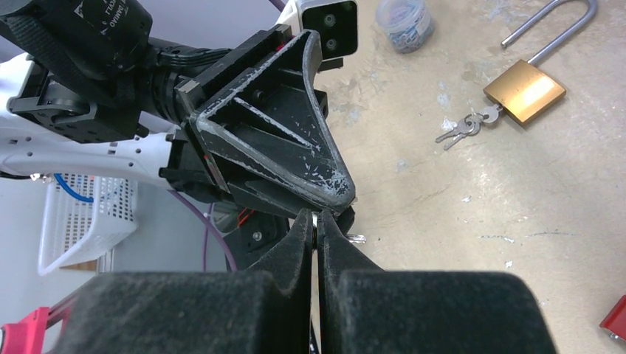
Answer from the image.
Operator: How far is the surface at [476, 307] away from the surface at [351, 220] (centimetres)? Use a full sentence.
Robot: Between the surface at [476, 307] and the surface at [351, 220], the distance is 12.8 cm.
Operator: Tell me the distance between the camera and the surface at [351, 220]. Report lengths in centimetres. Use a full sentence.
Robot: The distance from the camera to the surface at [351, 220] comes out to 16.0 cm.
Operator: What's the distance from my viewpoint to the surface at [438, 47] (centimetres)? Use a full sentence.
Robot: Looking through the camera, the surface at [438, 47] is about 39.5 cm away.
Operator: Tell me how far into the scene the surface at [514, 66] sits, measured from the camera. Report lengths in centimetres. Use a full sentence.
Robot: Relative to the camera, the surface at [514, 66] sits at a depth of 32.1 cm.
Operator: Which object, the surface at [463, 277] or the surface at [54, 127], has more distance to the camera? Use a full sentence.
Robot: Between the surface at [463, 277] and the surface at [54, 127], the greater distance from the camera belongs to the surface at [54, 127].
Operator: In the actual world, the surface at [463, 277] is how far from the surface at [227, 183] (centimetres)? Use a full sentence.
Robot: distance from the surface at [463, 277] to the surface at [227, 183] is roughly 16.8 cm
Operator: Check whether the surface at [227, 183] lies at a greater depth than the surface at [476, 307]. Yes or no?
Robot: yes
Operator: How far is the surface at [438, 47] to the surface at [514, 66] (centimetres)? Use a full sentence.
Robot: A string stretched from the surface at [438, 47] to the surface at [514, 66] would measure 10.3 cm.
